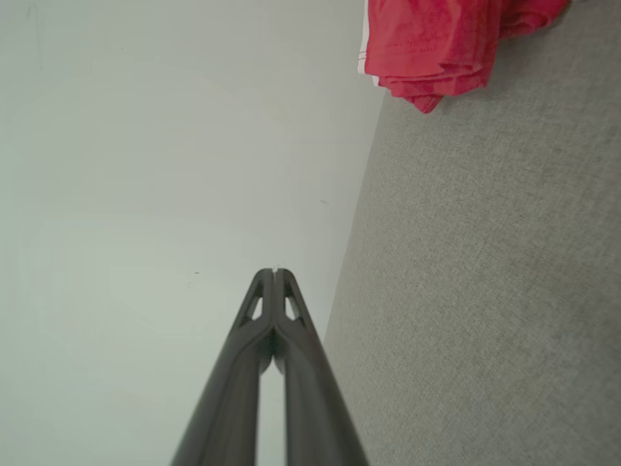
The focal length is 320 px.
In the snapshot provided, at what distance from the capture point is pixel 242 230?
1.551ft

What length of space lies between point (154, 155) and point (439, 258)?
1.232ft

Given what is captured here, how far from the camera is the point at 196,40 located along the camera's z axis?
1.257 ft

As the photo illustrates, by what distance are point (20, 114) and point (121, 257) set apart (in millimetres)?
233

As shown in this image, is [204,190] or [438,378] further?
[204,190]

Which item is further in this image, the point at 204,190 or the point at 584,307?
the point at 204,190

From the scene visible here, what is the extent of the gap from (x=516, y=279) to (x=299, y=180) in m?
0.34

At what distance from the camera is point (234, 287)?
0.51 metres

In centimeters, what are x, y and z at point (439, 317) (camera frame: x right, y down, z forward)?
(8.5, 5.6, 22.2)

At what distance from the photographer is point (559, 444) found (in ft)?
0.44

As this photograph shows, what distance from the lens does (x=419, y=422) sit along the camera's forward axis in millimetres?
233

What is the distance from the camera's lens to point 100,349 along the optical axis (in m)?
0.53

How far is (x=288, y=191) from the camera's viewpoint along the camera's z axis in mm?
465

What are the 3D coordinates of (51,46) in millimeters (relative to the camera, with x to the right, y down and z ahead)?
(-319, -232, 355)

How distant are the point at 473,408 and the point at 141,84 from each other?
1.521ft

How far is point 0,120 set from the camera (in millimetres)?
378

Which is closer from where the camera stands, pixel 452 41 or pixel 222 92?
pixel 452 41

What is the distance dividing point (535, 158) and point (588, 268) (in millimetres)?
58

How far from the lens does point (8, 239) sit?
45.3cm

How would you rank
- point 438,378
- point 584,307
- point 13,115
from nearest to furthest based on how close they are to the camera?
point 584,307, point 438,378, point 13,115

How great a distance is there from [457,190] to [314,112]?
0.938 feet

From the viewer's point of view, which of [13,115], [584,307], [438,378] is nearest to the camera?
[584,307]

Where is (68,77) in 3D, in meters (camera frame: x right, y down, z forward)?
(-0.306, -0.198, 0.370)
